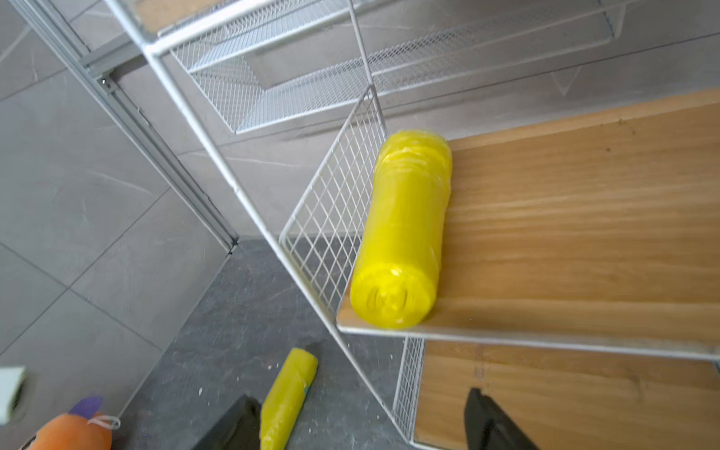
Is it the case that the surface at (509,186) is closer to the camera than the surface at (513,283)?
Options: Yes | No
No

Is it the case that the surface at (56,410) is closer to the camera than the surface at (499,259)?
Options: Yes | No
No

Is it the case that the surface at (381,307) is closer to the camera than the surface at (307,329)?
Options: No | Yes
Yes

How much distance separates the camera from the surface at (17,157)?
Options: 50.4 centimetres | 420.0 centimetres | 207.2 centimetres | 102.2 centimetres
50.4 centimetres

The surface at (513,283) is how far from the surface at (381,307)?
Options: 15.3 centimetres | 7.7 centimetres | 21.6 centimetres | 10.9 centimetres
7.7 centimetres

